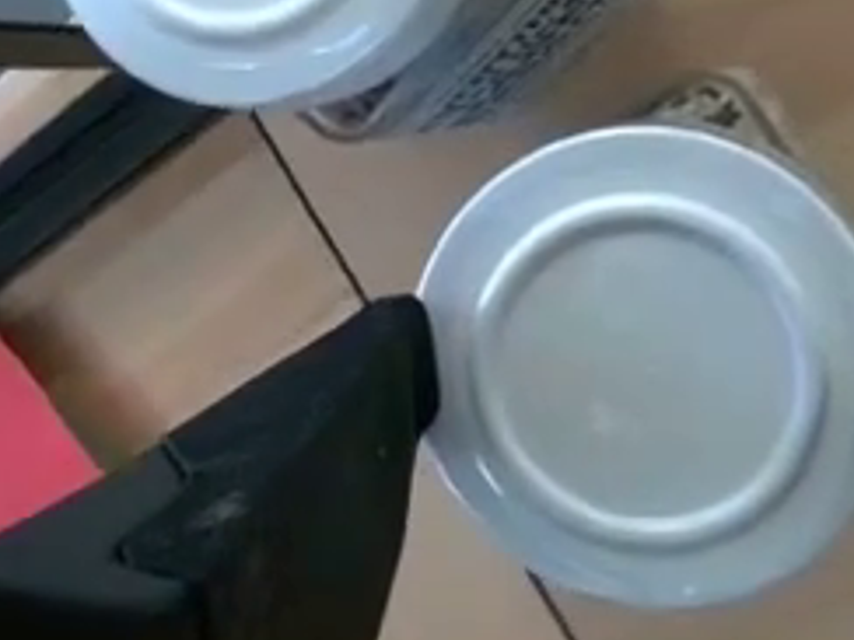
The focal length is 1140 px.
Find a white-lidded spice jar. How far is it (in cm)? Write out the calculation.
Pixel: (659, 351)
Endpoints: (648, 123), (671, 605)
Apparent size = sqrt((671 - 648)**2 + (605 - 123)**2) = 483 px
Real size ~ 4.4 cm
Depth = focal length * real size / apparent size = 1140 * 4.4 / 483 = 10.4 cm
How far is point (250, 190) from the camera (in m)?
0.266
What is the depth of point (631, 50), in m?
0.198
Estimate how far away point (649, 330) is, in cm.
10.2
